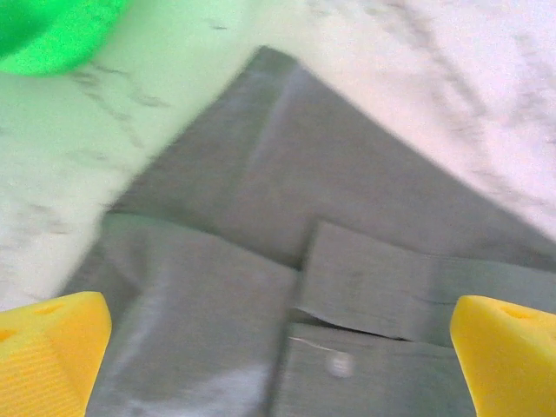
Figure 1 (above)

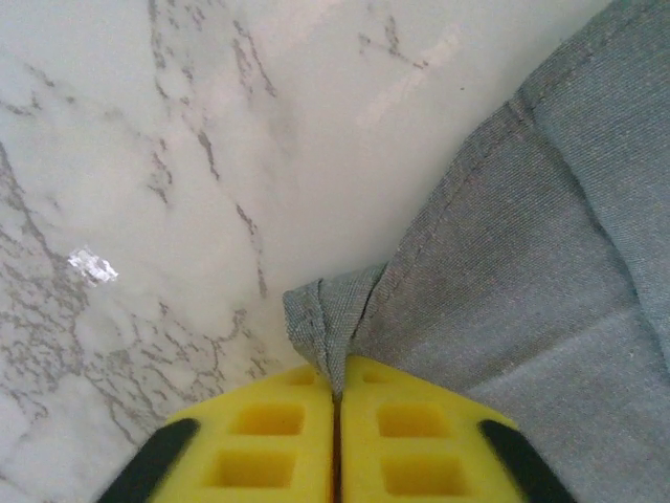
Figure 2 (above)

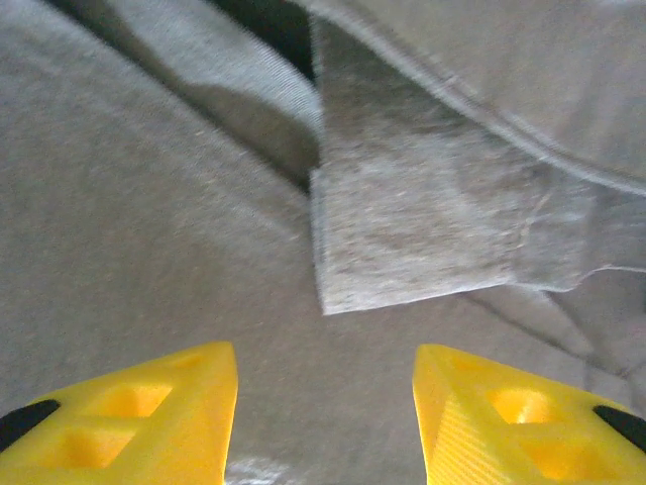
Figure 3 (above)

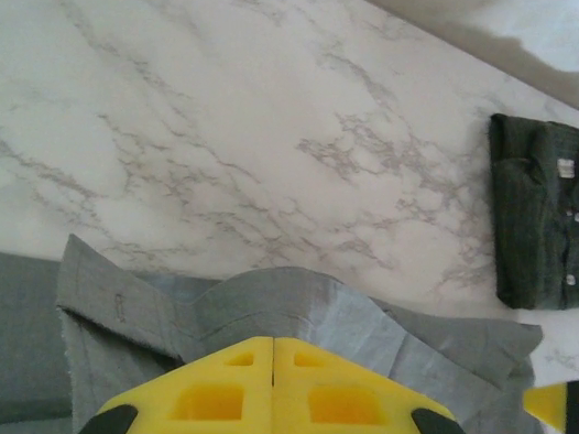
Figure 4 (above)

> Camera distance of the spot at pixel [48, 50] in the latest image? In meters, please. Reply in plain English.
It's 0.266 m away.
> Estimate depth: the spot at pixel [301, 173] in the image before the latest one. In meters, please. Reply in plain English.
Maybe 0.105 m.
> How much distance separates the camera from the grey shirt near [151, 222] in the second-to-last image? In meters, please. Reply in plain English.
Looks like 0.101 m.
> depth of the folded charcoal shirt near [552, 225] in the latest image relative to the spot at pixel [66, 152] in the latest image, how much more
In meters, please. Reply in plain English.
It's 0.231 m farther away.
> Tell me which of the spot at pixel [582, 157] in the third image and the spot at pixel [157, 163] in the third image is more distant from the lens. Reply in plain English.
The spot at pixel [582, 157] in the third image is the more distant one.
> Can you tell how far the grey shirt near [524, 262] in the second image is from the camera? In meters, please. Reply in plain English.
I'd estimate 0.085 m.
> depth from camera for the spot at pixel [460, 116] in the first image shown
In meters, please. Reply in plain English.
Around 0.197 m.
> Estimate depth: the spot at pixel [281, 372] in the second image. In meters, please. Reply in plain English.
Roughly 0.081 m from the viewpoint.
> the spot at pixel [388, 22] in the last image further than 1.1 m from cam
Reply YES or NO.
NO
